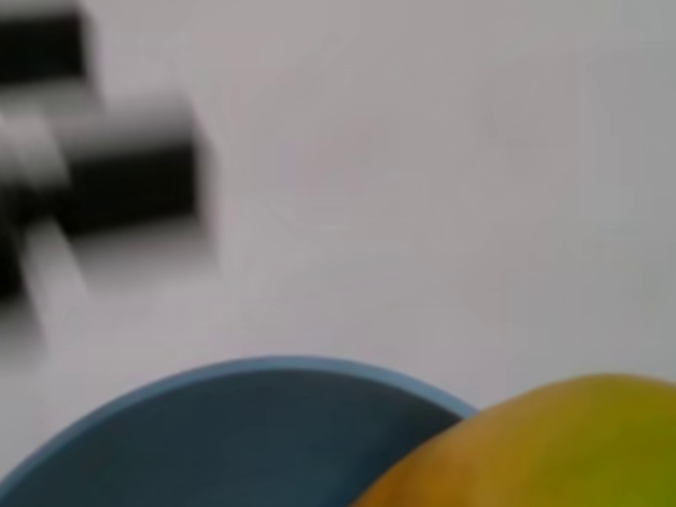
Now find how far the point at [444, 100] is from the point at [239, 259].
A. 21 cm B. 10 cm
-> B
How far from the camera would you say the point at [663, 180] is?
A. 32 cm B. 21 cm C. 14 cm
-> A
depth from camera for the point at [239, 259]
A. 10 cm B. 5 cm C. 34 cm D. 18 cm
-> C
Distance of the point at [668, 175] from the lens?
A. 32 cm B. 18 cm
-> A
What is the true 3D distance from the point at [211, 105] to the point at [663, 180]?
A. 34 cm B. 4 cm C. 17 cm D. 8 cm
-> C
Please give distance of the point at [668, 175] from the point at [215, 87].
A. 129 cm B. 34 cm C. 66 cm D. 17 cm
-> D
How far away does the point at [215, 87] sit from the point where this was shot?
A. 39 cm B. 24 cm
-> A
